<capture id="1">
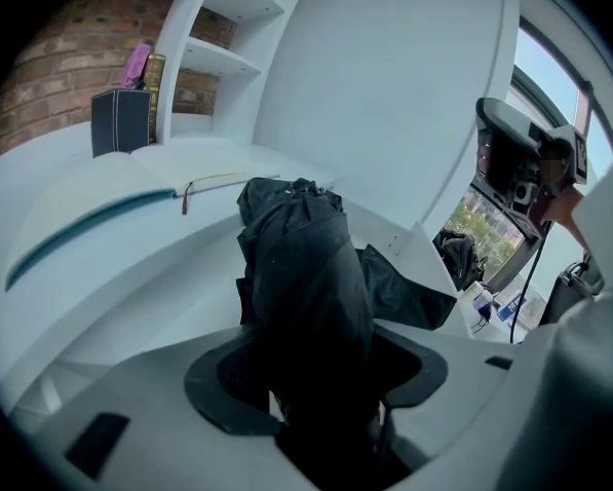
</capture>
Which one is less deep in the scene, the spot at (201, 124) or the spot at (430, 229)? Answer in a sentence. Looking at the spot at (201, 124) and the spot at (430, 229), what sits nearer the lens is the spot at (201, 124).
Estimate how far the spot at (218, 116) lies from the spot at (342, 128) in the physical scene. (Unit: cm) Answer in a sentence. A string stretched from the spot at (342, 128) to the spot at (218, 116) would measure 54.1 centimeters.
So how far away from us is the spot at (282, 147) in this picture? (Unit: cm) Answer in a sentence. The z-distance from the camera to the spot at (282, 147) is 77.5 centimeters.
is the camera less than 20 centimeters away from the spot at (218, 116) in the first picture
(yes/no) no
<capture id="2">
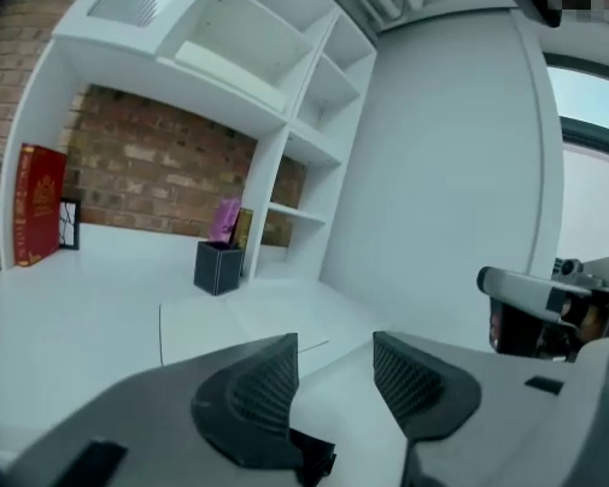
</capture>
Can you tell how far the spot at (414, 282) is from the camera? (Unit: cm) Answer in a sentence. In this image, the depth of the spot at (414, 282) is roughly 74.7 centimeters.
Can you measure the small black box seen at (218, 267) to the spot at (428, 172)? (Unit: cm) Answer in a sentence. A string stretched from the small black box seen at (218, 267) to the spot at (428, 172) would measure 95.4 centimeters.
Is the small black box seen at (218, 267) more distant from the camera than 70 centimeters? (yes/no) no
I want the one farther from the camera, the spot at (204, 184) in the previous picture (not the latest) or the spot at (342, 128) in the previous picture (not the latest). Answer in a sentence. Comparing the spot at (342, 128) in the previous picture (not the latest) and the spot at (204, 184) in the previous picture (not the latest), the more distant object is the spot at (342, 128) in the previous picture (not the latest).
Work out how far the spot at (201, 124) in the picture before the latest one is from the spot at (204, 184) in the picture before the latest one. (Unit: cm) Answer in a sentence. From the spot at (201, 124) in the picture before the latest one to the spot at (204, 184) in the picture before the latest one it is 63.4 centimeters.
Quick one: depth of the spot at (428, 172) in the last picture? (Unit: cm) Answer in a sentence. The distance between the lens and the spot at (428, 172) in the last picture is 73.5 centimeters.
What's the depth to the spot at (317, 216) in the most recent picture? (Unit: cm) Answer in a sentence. The camera is separated from the spot at (317, 216) in the most recent picture by 70.2 centimeters.
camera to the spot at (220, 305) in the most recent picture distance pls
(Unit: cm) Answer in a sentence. The distance between the lens and the spot at (220, 305) in the most recent picture is 39.8 centimeters.
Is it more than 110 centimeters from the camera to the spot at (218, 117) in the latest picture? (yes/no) no
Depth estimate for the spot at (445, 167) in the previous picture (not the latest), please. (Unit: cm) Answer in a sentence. Looking through the camera, the spot at (445, 167) in the previous picture (not the latest) is about 50.2 centimeters away.
